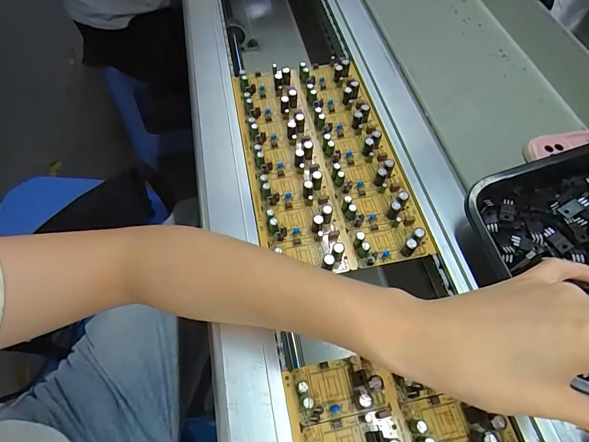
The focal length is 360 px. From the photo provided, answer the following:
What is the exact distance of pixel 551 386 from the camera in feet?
0.515

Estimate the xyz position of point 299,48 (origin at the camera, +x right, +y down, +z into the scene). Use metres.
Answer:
(0.009, -0.321, 0.659)

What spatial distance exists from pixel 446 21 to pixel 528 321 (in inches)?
17.01

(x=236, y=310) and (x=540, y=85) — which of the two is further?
(x=540, y=85)

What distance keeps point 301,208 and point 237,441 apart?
7.51 inches

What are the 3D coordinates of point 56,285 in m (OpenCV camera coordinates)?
(-0.151, 0.041, 0.225)

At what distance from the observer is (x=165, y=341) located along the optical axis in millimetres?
483

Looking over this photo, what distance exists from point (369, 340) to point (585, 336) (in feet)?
0.296

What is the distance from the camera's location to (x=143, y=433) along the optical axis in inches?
16.93

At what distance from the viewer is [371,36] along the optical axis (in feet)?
1.452

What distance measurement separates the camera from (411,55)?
1.403 feet

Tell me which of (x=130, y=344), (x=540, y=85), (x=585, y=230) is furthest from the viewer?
(x=130, y=344)

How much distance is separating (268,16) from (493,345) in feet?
2.380

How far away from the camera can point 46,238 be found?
0.238 metres

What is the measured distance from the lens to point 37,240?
233 mm

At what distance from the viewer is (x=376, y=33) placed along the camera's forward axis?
446 mm

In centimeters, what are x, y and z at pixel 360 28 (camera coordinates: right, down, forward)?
(8.3, -24.3, 45.0)

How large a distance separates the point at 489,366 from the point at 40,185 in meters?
0.778

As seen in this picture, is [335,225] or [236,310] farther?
[335,225]

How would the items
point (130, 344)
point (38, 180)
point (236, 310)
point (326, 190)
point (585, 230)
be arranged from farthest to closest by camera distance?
point (38, 180)
point (130, 344)
point (326, 190)
point (585, 230)
point (236, 310)

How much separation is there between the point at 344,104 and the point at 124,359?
415 millimetres

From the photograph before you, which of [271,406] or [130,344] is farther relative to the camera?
[130,344]

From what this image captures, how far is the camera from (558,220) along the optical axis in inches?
10.71
